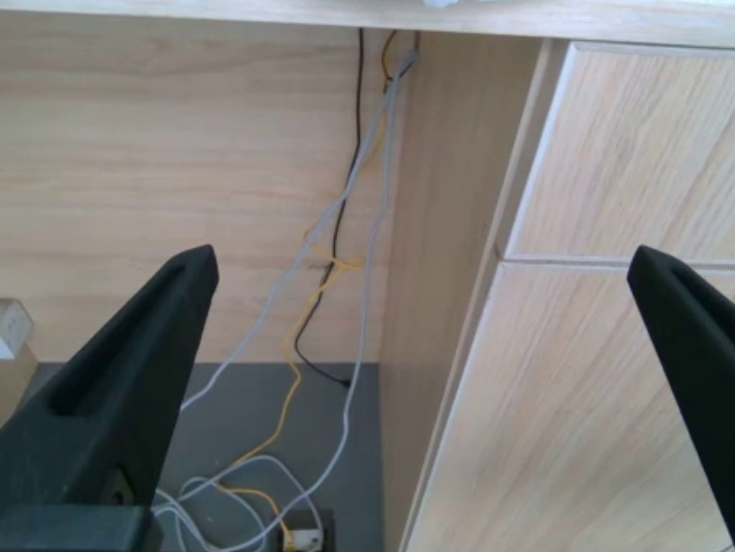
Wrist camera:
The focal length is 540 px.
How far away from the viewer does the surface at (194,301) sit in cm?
Roughly 11.6 cm from the viewpoint.

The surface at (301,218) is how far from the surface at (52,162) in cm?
About 36.8 cm.

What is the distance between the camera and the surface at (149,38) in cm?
Estimated at 69.5 cm.

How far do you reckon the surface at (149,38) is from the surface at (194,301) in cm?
They're about 69.2 cm apart.

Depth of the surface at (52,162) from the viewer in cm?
81.9 cm, roughly.

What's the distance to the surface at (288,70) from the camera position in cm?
It's 71.9 cm away.

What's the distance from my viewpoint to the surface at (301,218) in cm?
Approximately 89.3 cm.

